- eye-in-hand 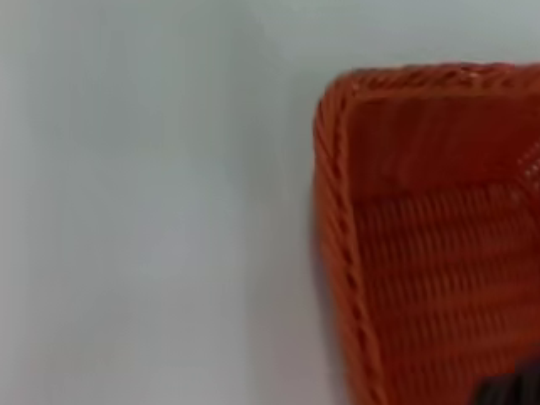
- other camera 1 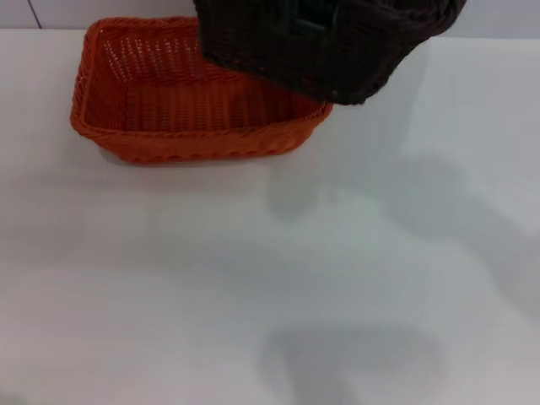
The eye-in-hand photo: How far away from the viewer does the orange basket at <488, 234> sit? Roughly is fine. The depth of the orange basket at <488, 234> is 22 inches.
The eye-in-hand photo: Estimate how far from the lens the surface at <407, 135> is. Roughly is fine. Seen from the camera, the surface at <407, 135> lies at a depth of 20 inches.
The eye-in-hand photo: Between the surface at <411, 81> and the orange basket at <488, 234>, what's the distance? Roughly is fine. The straight-line distance between the surface at <411, 81> and the orange basket at <488, 234> is 5 inches.
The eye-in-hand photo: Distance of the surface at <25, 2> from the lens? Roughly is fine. The depth of the surface at <25, 2> is 20 inches.
